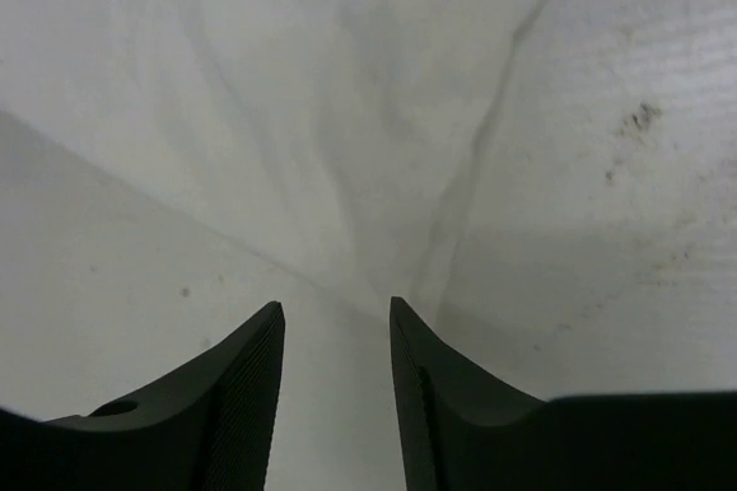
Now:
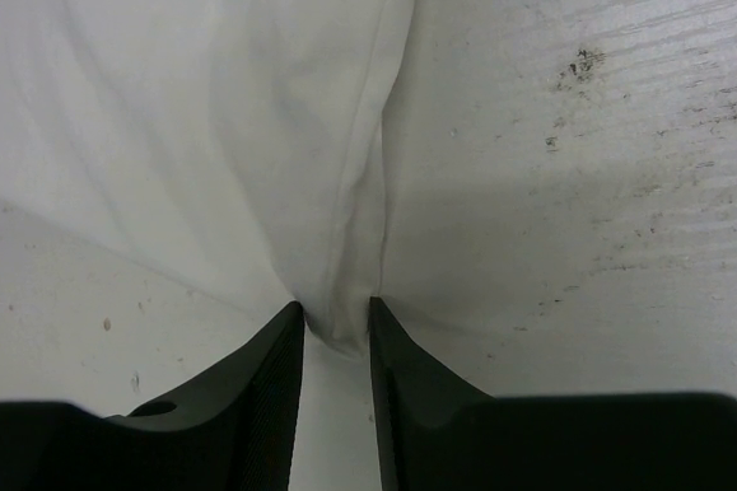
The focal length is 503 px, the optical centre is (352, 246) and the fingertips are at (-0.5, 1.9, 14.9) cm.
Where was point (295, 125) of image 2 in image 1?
[393, 138]
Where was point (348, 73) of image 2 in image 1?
[449, 102]
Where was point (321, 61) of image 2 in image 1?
[423, 89]
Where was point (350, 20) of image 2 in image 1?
[453, 60]
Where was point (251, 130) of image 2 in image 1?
[356, 141]
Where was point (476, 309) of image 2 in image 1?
[527, 308]
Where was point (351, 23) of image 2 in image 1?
[457, 65]
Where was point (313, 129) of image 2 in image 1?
[409, 143]
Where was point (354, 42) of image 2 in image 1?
[457, 81]
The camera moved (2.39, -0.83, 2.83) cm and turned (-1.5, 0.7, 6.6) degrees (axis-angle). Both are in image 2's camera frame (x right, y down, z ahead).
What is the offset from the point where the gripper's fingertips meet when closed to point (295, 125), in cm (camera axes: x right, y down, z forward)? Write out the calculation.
Same point in image 1: (393, 138)
Lens distortion: small
Corrected for the turn = (393, 138) rotated by (1.5, -0.7, -6.6) degrees = (374, 121)
Shift in x = 374 - 295 = 79 px
Pixels from centre = 374 - 352 = 22 px
Depth = (focal length * move right - pixels from centre * move ahead) / shift = (503 * 2.39 - 22 * 2.83) / 79 = (1202.17 - 62.26) / 79 = 1139.91 / 79 = 14.4 cm
Right of the camera = (x - centre x) * depth / focal length = (295 - 352) * 14.4 / 503 = -1.6 cm
Down from the camera = (y - centre y) * depth / focal length = (125 - 246) * 14.4 / 503 = -3.5 cm
Offset = (right, down, depth) - fingertips = (-1.6, -3.5, 14.4) - (-0.5, 1.9, 14.9) = (-1.1, -5.4, -0.5) cm
Between the fingers? no
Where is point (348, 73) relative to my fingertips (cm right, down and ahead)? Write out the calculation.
Same point in image 1: (449, 102)
Lens distortion: small
Corrected for the turn = (449, 102) rotated by (1.5, -0.7, -6.6) degrees = (425, 78)
Shift in x = 425 - 348 = 77 px
Pixels from centre = 425 - 352 = 73 px
Depth = (focal length * move right - pixels from centre * move ahead) / shift = (503 * 2.39 - 73 * 2.83) / 77 = (1202.17 - 206.59) / 77 = 995.58 / 77 = 12.9 cm
Right of the camera = (x - centre x) * depth / focal length = (348 - 352) * 12.9 / 503 = -0.1 cm
Down from the camera = (y - centre y) * depth / focal length = (73 - 246) * 12.9 / 503 = -4.4 cm
Offset = (right, down, depth) - fingertips = (-0.1, -4.4, 12.9) - (-0.5, 1.9, 14.9) = (0.4, -6.3, -2.0) cm
Between the fingers? no
